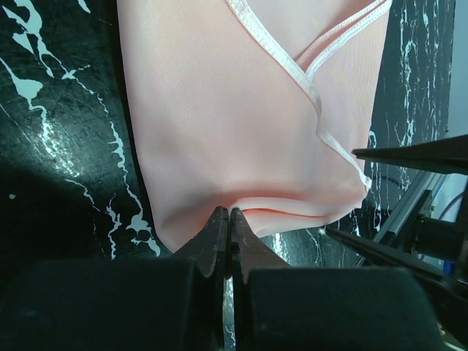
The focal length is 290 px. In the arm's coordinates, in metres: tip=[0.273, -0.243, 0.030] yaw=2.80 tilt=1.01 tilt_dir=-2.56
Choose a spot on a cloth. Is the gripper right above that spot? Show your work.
Cloth: at (251, 93)
Where the gripper would land: (231, 215)
Gap right in the picture ≈ 0.029 m
Gap up in the picture ≈ 0.068 m
Picture right, in the arm's axes = (cos(yaw), sin(yaw)) = (cos(2.80), sin(2.80)) = (-0.942, 0.335)
Picture up, in the arm's axes = (-sin(yaw), cos(yaw)) = (-0.335, -0.942)
Move = gap right × picture right + gap up × picture up = 0.029 × (-0.942, 0.335) + 0.068 × (-0.335, -0.942) = (-0.050, -0.054) m
Goal = tip + move = (0.273, -0.243) + (-0.050, -0.054) = (0.223, -0.297) m
Distance to move = √((-0.050)² + (-0.054)²) = 0.074 m
Lined up (within 0.02 m)? 0.074 ≥ 0.02, so no
